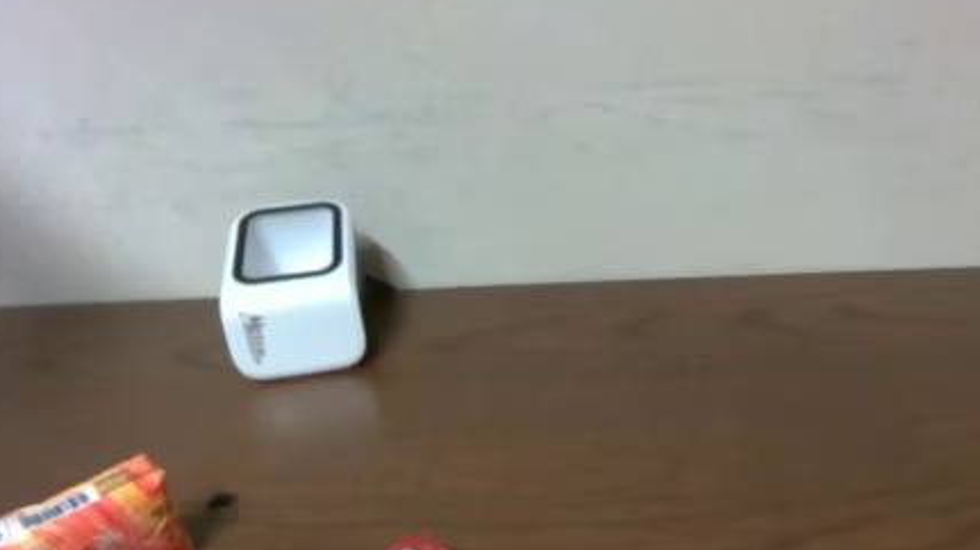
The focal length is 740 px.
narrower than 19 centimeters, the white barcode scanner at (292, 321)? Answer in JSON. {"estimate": true}
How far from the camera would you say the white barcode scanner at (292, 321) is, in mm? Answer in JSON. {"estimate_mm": 476}
